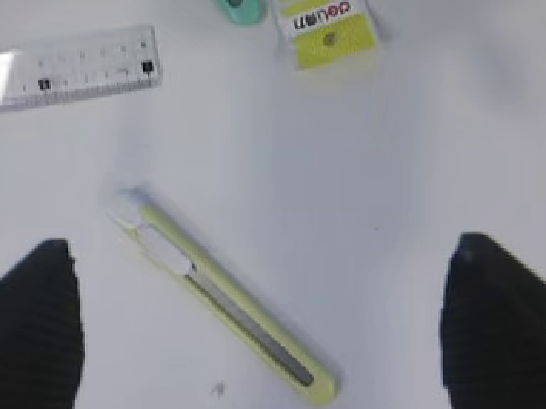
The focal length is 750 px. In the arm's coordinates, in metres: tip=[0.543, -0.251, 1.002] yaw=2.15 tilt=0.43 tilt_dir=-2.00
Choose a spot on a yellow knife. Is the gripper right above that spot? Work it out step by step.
Yellow knife: pixel (222, 297)
Going straight down, the gripper lands at: (363, 129)
Offset right in the image ≈ -0.060 m
Offset up in the image ≈ -0.074 m
Image right, in the arm's axes = (cos(yaw), sin(yaw)) = (cos(2.15), sin(2.15)) = (-0.547, 0.837)
Image up, in the arm's axes = (-sin(yaw), cos(yaw)) = (-0.837, -0.547)
Move = offset right * image right + offset up * image up = -0.060 * (-0.547, 0.837) + (-0.074) * (-0.837, -0.547) = (0.095, -0.010) m
Target = tip + move = (0.543, -0.251) + (0.095, -0.010) = (0.638, -0.261) m
Distance to move = sqrt(0.095^2 + (-0.010)^2) = 0.096 m
Lined up (within 0.02 m)? 0.096 >= 0.02, so no
